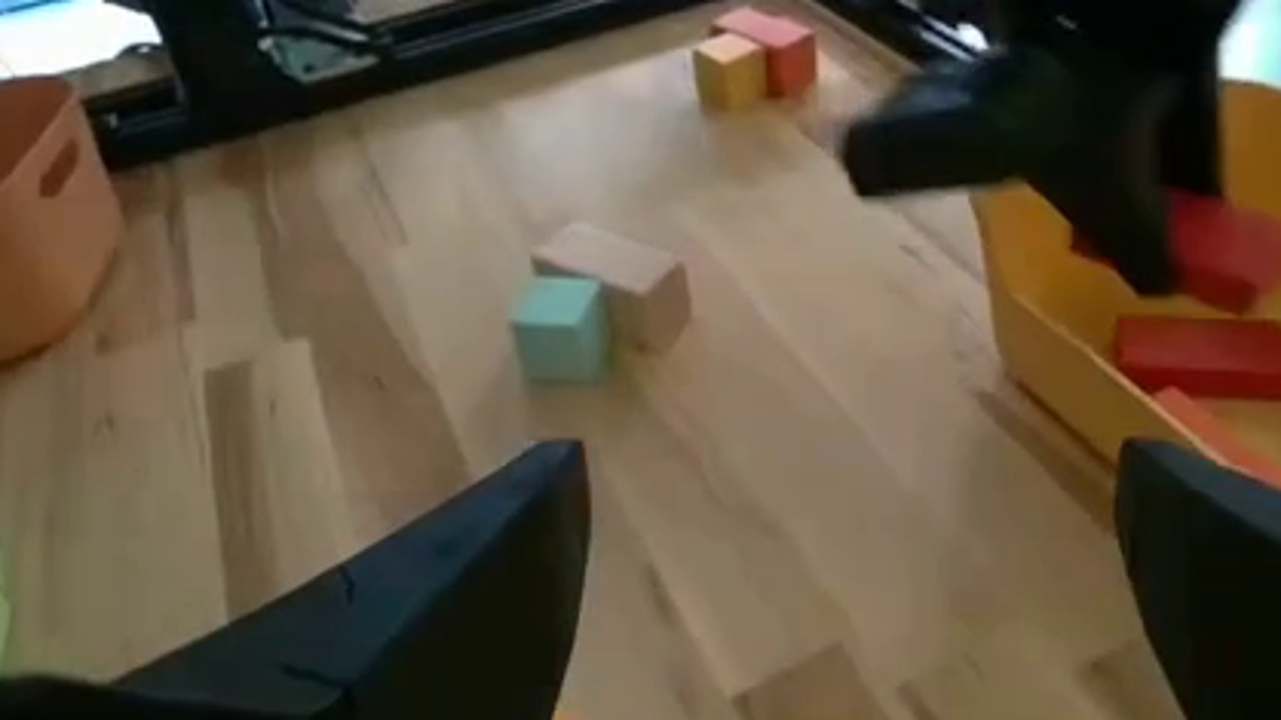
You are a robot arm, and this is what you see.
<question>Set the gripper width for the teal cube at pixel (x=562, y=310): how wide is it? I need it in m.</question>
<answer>~0.036 meters</answer>
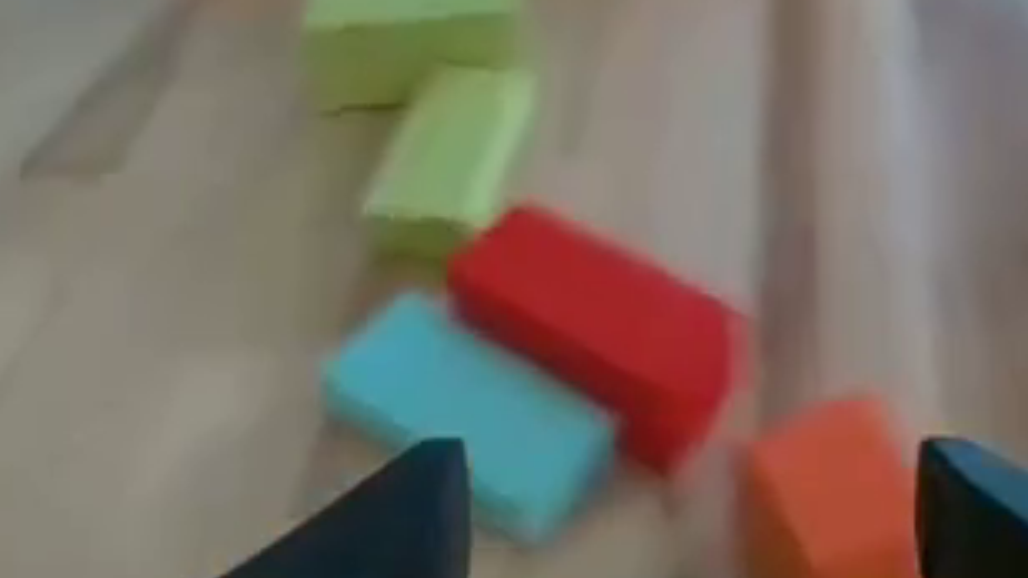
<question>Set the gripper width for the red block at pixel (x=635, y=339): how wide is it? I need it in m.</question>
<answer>~0.031 meters</answer>
